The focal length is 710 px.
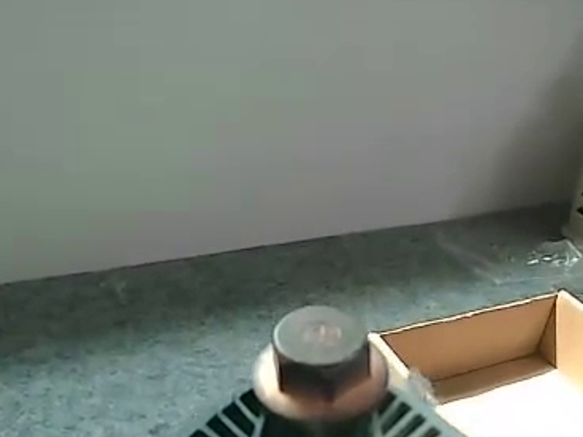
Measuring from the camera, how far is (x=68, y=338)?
45.1cm

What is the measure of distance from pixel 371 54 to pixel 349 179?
0.330 ft

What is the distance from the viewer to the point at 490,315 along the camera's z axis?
426 mm

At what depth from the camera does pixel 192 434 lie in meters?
0.109

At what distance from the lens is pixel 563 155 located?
2.225ft

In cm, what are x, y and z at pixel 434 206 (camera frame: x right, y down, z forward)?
(12.9, -1.1, 63.7)

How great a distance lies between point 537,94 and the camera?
0.630 m

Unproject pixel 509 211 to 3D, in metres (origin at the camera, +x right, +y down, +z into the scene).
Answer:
(0.210, -0.007, 0.679)

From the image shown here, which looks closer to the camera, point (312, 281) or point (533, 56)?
point (312, 281)

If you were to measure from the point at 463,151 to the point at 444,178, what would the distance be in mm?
28

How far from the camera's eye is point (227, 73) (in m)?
0.503

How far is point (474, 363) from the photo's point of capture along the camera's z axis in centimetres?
44.0

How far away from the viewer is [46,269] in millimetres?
511

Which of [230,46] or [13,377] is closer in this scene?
[13,377]

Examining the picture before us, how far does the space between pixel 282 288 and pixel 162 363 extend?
0.119 meters

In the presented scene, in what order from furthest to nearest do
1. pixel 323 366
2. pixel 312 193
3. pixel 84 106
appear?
pixel 312 193 > pixel 84 106 > pixel 323 366

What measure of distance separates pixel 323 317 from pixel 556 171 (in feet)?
2.058

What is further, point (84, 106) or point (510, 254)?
point (510, 254)

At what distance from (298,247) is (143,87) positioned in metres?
0.176

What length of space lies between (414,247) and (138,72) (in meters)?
0.260

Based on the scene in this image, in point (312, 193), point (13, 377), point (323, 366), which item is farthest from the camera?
point (312, 193)

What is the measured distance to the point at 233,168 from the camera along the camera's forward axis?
0.537 meters

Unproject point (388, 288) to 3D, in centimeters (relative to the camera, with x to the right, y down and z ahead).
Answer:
(7.4, 5.3, 53.5)
